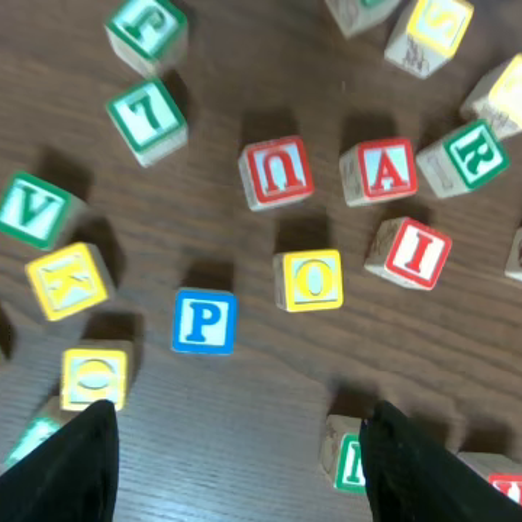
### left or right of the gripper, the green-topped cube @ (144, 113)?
Left

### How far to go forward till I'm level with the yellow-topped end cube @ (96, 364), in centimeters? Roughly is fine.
11 centimeters

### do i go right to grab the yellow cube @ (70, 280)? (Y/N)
N

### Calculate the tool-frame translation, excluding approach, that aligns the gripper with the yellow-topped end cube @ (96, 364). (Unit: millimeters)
Left: 67 millimeters; down: 73 millimeters

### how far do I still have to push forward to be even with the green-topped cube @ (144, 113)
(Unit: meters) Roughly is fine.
0.17 meters

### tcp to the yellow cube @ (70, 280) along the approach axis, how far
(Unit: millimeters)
128 millimeters

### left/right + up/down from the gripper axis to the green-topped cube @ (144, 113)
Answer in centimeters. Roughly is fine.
Left: 4 centimeters; up: 4 centimeters

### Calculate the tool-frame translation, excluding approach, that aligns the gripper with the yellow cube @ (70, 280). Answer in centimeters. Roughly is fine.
Left: 8 centimeters; down: 4 centimeters

